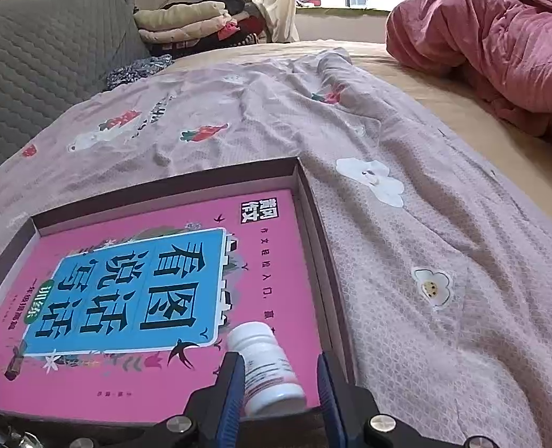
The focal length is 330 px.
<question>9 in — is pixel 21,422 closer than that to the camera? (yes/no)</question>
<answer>yes</answer>
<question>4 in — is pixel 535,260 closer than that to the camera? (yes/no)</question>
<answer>no</answer>
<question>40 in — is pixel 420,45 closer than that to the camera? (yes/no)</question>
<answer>yes</answer>
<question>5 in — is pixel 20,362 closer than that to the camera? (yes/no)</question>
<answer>no</answer>
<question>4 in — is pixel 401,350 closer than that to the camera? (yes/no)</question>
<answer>no</answer>
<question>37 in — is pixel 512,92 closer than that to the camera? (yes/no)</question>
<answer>yes</answer>
